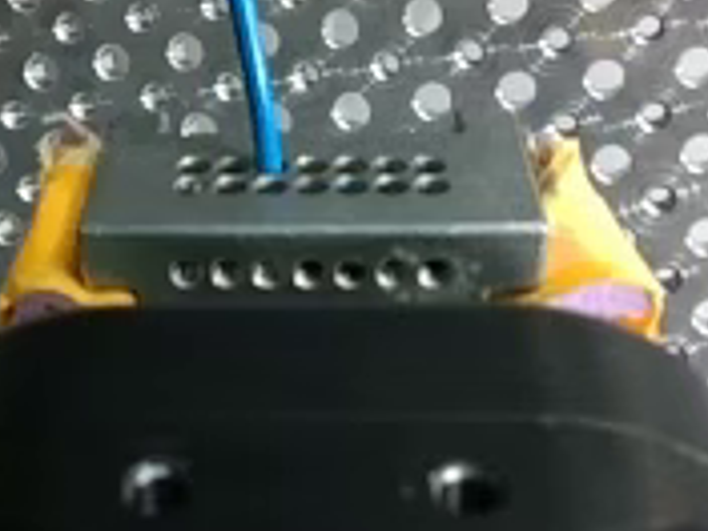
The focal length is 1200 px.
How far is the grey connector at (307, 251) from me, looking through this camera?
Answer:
about 4 inches
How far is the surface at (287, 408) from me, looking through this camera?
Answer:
about 3 inches
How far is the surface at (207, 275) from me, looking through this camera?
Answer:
about 4 inches
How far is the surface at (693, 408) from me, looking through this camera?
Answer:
about 3 inches
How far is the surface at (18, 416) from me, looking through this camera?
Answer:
about 3 inches
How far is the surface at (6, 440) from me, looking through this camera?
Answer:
about 3 inches
